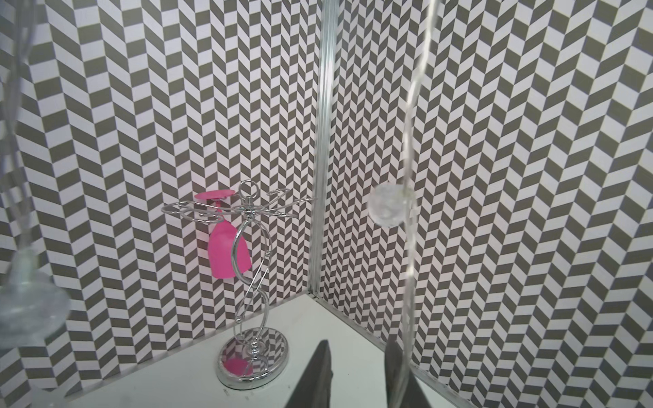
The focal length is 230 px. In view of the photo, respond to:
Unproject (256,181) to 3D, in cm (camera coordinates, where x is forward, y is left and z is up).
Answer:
(57.5, 20.8, 7.3)

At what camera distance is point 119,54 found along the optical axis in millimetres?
360

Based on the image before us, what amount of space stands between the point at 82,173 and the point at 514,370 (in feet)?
2.674

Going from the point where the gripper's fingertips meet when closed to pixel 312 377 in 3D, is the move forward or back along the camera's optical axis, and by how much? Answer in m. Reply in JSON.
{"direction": "back", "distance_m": 0.023}

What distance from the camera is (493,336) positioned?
17.45 inches

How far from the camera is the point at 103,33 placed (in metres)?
0.345

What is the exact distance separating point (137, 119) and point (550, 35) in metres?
0.682

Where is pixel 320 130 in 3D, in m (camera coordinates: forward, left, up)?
(0.665, 0.051, 0.226)

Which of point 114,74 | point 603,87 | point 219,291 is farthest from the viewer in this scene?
point 219,291

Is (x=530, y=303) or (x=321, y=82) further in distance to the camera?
(x=321, y=82)

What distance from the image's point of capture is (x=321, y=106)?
648 millimetres

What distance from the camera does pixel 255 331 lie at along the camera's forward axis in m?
0.533

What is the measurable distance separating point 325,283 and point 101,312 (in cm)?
52.0

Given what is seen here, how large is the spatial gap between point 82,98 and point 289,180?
1.307ft

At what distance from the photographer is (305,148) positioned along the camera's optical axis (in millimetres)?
655

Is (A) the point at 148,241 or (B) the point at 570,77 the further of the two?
(A) the point at 148,241

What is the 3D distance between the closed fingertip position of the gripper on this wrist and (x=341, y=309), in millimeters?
665

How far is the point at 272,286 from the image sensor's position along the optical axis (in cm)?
68.5

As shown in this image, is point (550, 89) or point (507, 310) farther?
point (507, 310)

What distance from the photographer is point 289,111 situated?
1.939ft

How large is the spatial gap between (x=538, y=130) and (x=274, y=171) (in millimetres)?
547

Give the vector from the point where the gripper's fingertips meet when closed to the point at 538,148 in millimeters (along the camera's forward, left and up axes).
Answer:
(280, -328, 150)

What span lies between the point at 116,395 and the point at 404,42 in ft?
2.795

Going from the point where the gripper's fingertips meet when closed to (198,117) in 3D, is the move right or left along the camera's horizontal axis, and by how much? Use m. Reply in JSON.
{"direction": "left", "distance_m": 0.280}

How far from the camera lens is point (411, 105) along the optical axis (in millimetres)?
502

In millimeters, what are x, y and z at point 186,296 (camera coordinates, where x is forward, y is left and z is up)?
(519, 349, -180)

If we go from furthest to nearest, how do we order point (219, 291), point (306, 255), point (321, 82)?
point (306, 255)
point (321, 82)
point (219, 291)
